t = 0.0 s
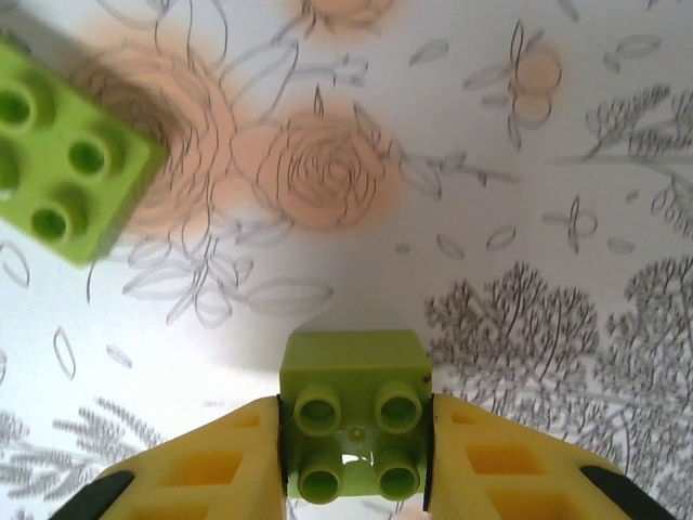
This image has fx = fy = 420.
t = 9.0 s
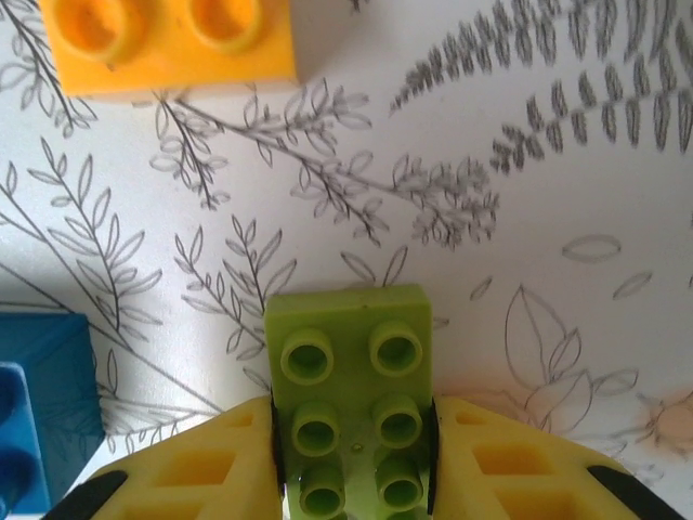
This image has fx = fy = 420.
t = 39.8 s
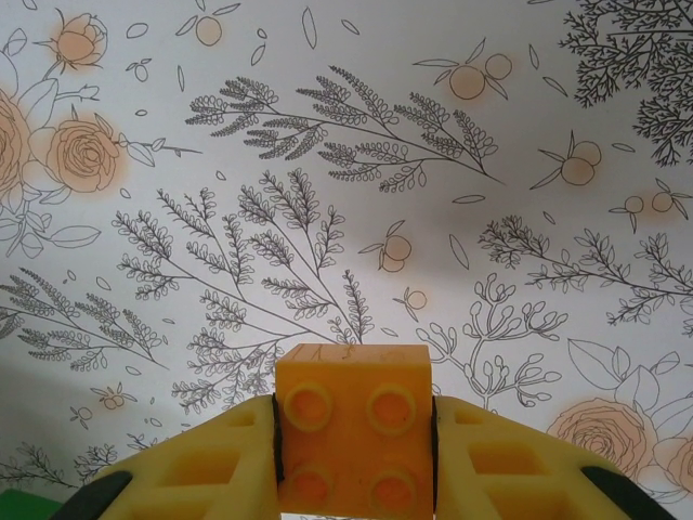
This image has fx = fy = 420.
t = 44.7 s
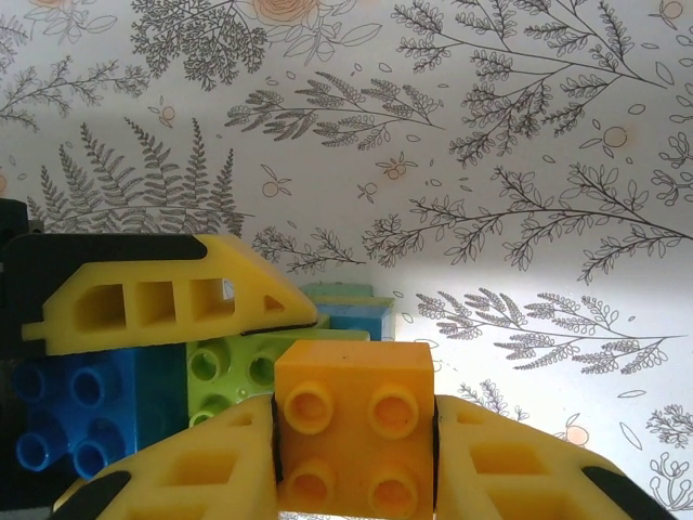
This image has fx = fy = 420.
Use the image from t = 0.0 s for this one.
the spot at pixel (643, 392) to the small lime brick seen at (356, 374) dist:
8.1 cm
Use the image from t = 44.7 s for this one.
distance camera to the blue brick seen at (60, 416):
9.9 cm
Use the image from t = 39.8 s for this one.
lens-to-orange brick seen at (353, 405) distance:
8.3 cm
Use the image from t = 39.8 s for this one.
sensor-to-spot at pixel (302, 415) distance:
8.4 cm
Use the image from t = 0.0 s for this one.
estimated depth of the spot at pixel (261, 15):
9.0 cm
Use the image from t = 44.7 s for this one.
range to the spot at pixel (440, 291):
20.0 cm
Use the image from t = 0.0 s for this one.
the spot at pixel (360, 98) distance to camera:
9.4 cm
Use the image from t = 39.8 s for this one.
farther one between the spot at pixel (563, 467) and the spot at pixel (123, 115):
the spot at pixel (123, 115)
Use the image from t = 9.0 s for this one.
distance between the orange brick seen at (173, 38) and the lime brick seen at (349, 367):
6.1 cm
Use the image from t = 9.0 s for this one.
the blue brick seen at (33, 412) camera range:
7.0 cm
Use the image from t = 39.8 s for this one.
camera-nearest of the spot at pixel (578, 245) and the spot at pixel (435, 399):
the spot at pixel (435, 399)
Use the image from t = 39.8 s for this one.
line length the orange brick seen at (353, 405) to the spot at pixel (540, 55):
12.6 cm
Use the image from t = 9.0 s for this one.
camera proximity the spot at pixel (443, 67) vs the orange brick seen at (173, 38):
the orange brick seen at (173, 38)
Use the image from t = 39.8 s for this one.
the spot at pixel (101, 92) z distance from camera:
15.1 cm
